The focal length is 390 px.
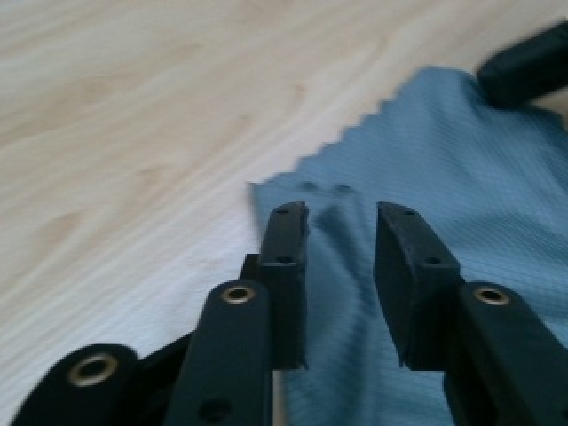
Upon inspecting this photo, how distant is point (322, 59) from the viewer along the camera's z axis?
20.5 cm

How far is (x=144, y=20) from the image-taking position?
0.219 metres

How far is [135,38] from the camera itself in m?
0.210

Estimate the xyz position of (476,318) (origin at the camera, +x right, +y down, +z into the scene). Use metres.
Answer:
(0.032, 0.017, 0.062)

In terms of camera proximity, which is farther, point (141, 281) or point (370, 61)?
point (370, 61)

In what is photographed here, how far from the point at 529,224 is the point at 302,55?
0.453 feet

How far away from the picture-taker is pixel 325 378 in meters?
0.105

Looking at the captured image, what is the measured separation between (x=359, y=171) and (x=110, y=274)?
107mm

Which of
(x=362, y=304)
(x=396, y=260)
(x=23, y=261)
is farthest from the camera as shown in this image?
(x=23, y=261)

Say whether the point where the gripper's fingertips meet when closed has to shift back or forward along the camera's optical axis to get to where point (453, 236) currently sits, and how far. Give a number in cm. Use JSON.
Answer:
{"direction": "forward", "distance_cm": 3.3}

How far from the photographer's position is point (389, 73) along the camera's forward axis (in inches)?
7.90

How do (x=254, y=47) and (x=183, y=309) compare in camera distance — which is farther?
(x=254, y=47)

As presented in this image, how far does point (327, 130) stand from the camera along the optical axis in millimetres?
180

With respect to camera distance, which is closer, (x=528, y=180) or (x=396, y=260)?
(x=396, y=260)

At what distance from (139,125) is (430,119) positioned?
0.448 feet

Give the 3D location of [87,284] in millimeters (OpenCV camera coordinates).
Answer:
(-69, 26, 140)

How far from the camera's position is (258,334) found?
0.060 metres

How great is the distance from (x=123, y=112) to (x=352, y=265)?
0.127 metres

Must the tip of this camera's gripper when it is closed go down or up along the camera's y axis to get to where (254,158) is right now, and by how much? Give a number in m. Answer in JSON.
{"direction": "up", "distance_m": 0.031}

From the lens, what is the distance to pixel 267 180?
16.4cm

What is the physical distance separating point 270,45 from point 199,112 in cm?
6.1

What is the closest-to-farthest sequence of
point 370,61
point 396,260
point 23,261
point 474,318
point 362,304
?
point 474,318
point 396,260
point 362,304
point 23,261
point 370,61

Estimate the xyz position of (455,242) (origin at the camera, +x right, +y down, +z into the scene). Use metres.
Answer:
(0.065, 0.011, 0.143)

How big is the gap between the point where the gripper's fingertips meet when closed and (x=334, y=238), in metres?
0.031

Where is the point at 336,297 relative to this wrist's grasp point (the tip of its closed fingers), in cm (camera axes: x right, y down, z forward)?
(0.1, 2.0, 1.1)

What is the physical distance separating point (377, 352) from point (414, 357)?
35mm

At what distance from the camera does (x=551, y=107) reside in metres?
0.191
